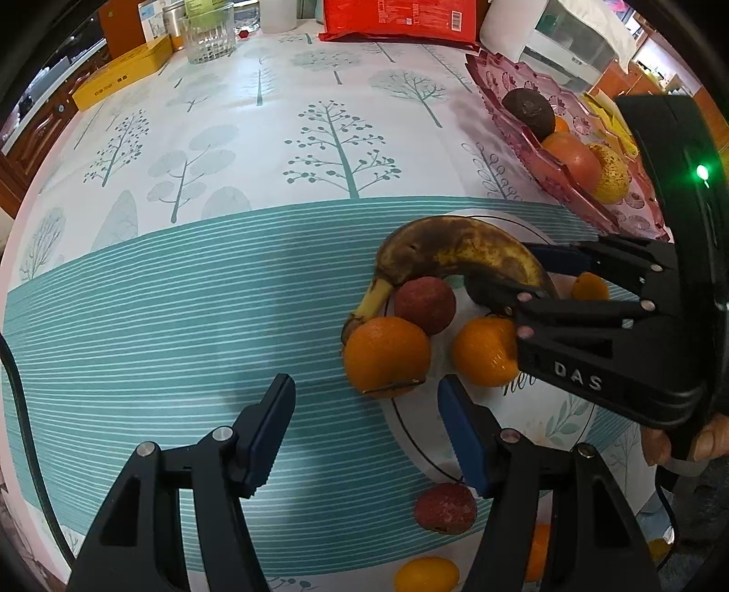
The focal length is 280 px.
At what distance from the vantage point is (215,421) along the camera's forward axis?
0.418ft

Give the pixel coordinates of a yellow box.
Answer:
(122, 77)

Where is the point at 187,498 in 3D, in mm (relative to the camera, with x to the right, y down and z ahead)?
(-101, 109, 110)

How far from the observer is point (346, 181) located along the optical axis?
181 millimetres

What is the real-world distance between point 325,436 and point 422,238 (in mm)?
116

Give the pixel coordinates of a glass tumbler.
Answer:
[210, 36]

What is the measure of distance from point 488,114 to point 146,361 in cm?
39.2

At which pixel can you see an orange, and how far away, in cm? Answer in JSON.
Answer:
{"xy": [387, 353], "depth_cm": 11.5}

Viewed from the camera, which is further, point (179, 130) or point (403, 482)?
point (179, 130)

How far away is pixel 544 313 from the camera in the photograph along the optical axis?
10.3 cm

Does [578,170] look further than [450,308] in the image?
Yes

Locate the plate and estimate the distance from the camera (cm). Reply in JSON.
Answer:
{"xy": [546, 410], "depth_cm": 15.4}

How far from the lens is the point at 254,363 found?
0.14 m

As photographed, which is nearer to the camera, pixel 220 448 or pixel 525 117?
pixel 220 448

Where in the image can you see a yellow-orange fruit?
(426,574)

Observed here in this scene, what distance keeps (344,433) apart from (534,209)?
0.23 metres

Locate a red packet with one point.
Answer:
[396,17]

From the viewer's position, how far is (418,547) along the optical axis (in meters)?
0.12

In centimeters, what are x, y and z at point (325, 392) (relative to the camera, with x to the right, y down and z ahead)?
(-1.9, 4.4, 14.1)

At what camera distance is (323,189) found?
0.18 meters

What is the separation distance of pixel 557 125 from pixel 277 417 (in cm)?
35.9

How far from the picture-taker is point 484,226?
149 millimetres

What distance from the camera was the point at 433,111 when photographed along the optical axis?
8.86 inches
